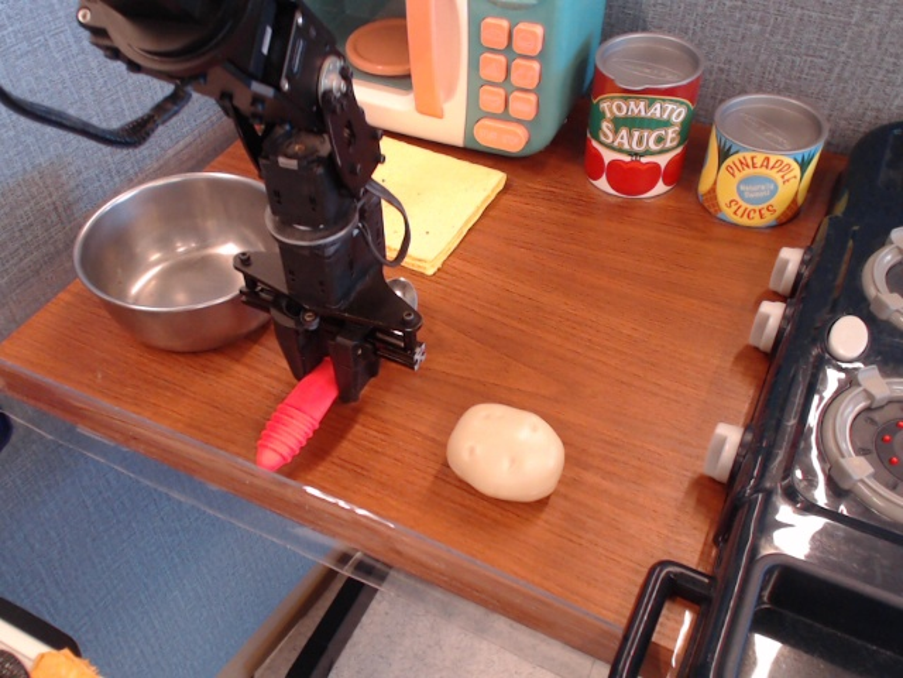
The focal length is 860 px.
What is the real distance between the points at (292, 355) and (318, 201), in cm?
10.5
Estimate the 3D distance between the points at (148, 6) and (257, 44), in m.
0.054
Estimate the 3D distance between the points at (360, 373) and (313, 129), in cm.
11.9
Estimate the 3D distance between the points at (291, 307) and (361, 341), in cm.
4.2
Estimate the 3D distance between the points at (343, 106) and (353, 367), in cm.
13.2
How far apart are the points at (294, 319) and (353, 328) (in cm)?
3.2
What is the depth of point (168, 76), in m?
0.290
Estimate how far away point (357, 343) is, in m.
0.396
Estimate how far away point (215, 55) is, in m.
0.243
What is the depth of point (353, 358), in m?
0.402
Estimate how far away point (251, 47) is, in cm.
27.2
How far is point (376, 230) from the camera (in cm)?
39.8
